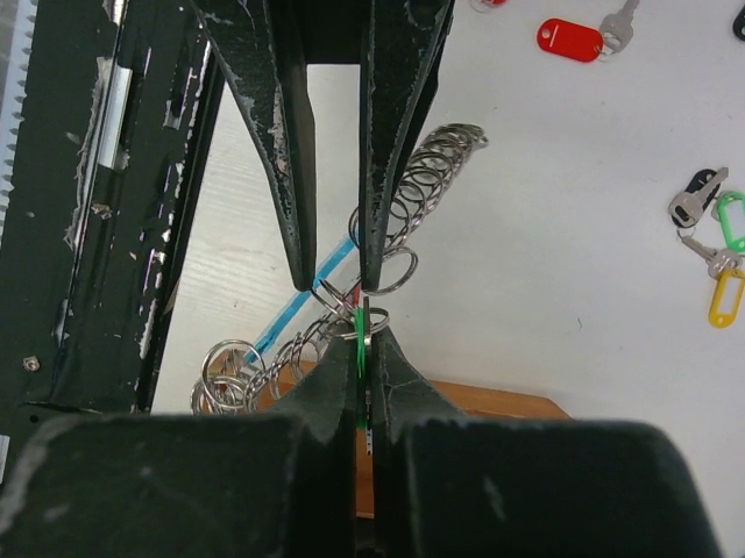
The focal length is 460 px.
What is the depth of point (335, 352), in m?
0.114
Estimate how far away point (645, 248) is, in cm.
35.2
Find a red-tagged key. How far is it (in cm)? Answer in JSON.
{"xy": [562, 37], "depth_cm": 32.2}
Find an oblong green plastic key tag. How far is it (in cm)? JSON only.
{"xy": [730, 206], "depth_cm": 34.8}
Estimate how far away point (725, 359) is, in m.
0.369
